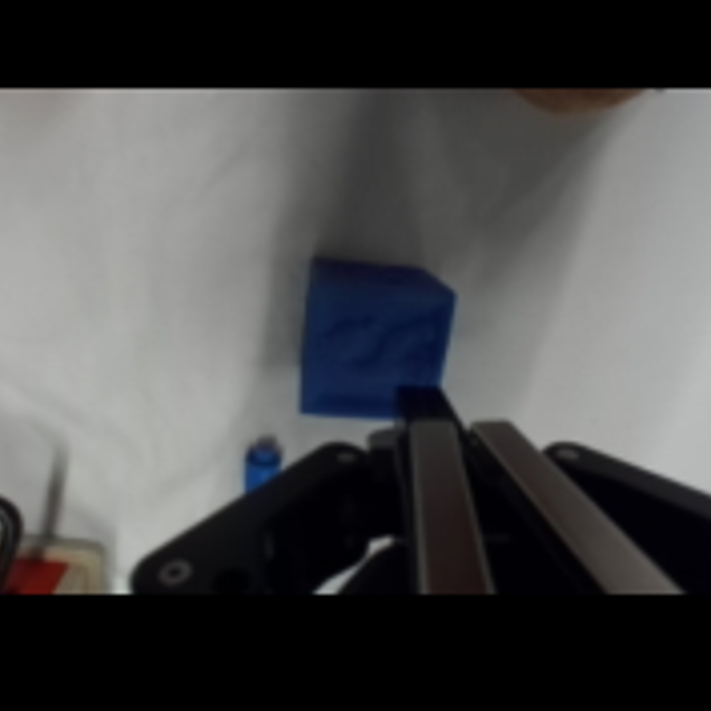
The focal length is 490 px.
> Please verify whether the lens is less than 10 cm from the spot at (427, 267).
No.
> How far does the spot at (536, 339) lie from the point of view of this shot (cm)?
24 cm.
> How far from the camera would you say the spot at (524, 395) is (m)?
0.25 m.
